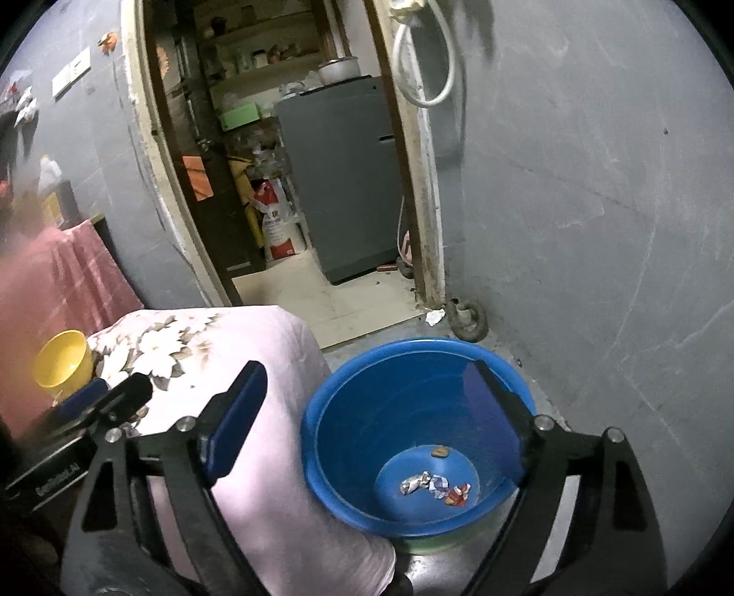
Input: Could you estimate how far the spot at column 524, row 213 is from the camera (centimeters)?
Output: 56.4 cm from the camera.
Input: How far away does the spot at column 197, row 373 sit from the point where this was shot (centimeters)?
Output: Maybe 29.6 cm.
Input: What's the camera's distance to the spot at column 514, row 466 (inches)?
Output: About 2.4 in.
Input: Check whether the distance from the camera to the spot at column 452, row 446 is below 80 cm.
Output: Yes
